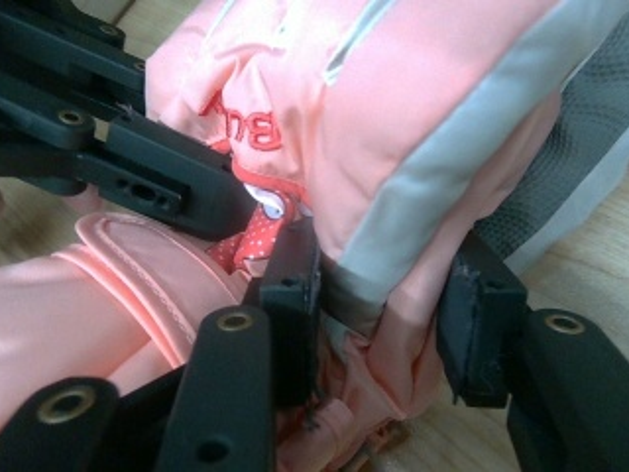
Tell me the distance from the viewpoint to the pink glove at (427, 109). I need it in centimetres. 6.0 centimeters
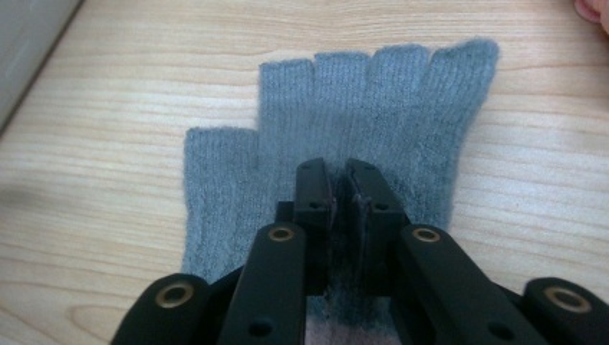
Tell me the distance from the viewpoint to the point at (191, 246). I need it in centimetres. 10.3 centimeters
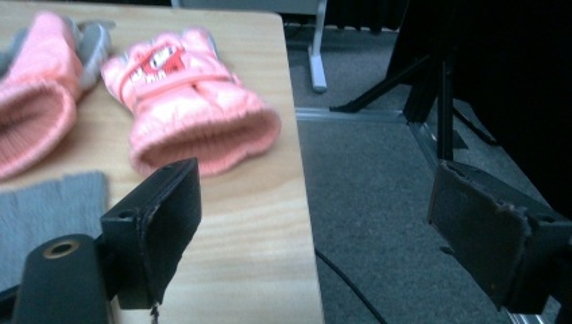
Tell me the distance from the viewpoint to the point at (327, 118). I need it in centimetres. 127.4 centimeters
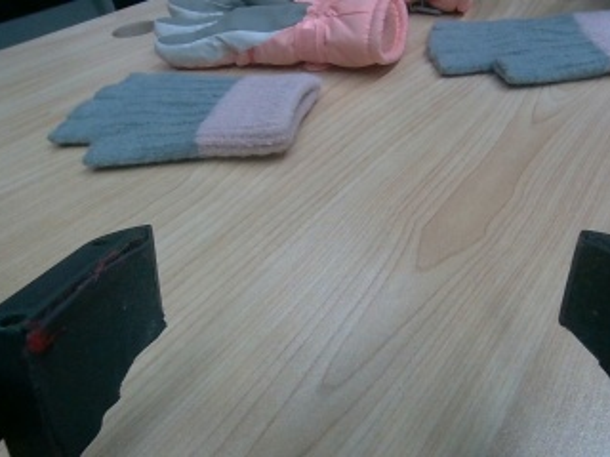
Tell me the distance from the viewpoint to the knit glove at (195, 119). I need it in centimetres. 24.2 centimeters
